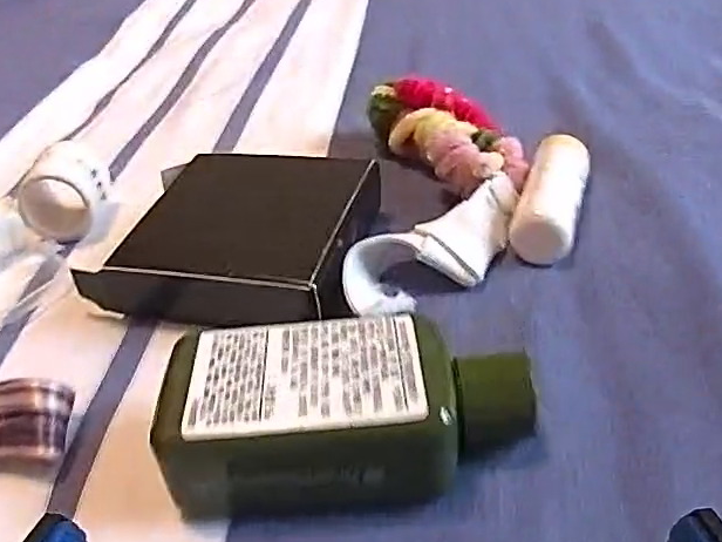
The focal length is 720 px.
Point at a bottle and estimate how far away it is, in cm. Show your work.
Pixel: (317, 412)
Endpoints: (153, 429), (535, 398)
Size in the image = sqrt((535 - 153)^2 + (429 - 398)^2) = 383 px
Actual size ≈ 8.3 cm
Distance = focal length * actual size / size in the image = 720 * 8.3 / 383 = 15.6 cm
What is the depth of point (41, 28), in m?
0.566
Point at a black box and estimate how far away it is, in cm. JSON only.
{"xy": [245, 243], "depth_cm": 21.6}
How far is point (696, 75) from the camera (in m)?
0.342
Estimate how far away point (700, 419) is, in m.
0.164
